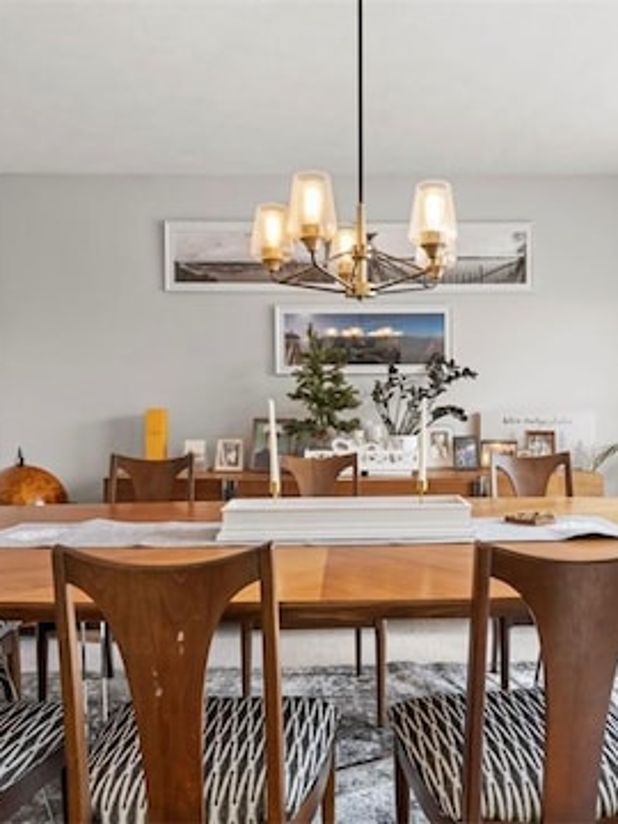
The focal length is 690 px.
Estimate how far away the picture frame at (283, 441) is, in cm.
408.2
